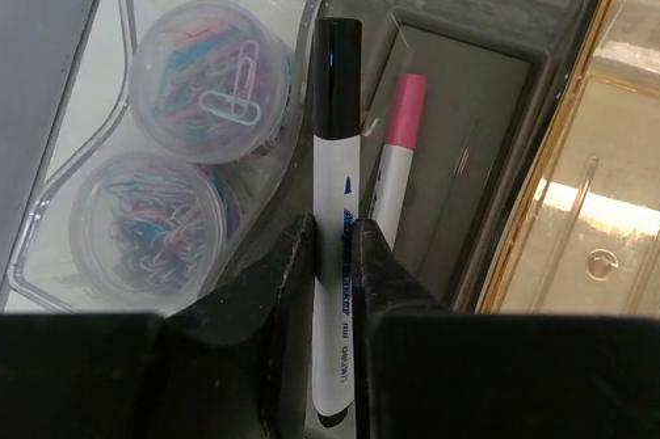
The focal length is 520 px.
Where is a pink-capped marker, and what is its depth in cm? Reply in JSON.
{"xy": [407, 109], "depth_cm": 21.0}
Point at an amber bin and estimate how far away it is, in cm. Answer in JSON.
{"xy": [648, 214], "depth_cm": 19.7}
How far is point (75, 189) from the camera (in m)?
0.198
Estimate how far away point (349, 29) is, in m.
0.118
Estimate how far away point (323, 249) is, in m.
0.133
